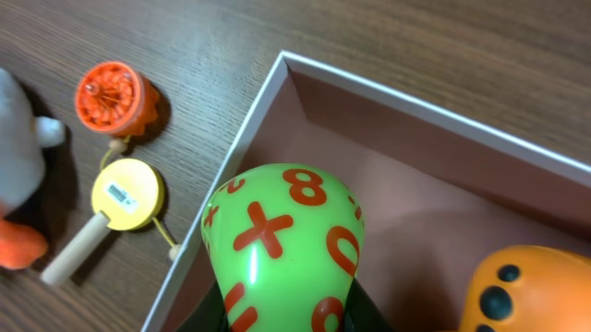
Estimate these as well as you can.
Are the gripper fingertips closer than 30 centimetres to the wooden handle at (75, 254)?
yes
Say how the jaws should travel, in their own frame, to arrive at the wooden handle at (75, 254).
left by 14.7 centimetres, down by 6.7 centimetres and forward by 8.4 centimetres
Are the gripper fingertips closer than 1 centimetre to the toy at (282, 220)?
no
